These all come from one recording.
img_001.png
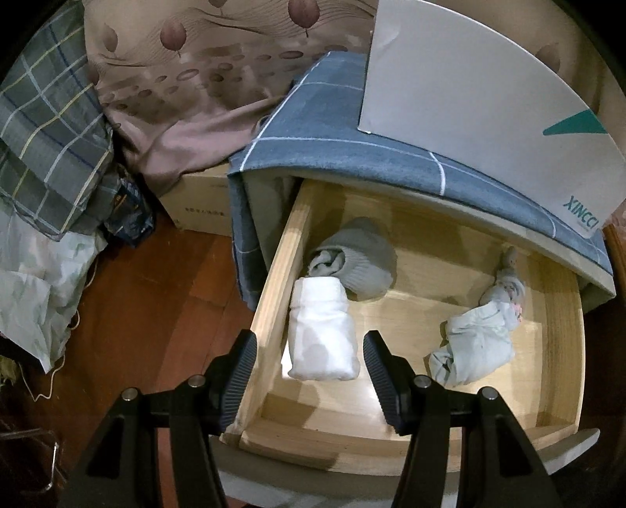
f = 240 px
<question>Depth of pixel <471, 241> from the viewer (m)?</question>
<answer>0.282</answer>
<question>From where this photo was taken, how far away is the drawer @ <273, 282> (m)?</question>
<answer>0.172</answer>
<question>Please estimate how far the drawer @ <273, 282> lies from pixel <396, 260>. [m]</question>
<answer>0.158</answer>
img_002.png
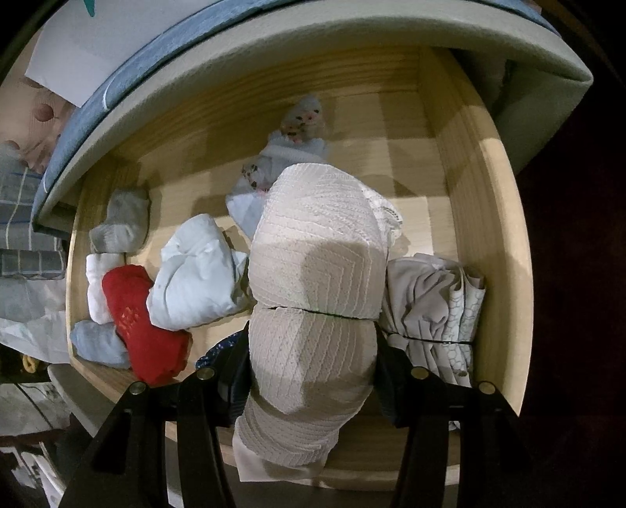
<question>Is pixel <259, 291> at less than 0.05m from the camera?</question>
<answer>no</answer>
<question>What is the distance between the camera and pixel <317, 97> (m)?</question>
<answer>0.184</answer>
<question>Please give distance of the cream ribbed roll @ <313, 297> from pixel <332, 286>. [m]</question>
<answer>0.009</answer>
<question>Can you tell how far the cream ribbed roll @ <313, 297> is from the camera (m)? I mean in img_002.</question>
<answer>0.096</answer>
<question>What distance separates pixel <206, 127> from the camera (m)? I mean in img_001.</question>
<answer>0.440</answer>
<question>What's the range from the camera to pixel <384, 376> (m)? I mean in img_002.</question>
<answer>0.088</answer>
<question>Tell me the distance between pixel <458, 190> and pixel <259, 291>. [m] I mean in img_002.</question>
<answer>0.137</answer>
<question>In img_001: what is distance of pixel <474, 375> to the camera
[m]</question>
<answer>0.171</answer>
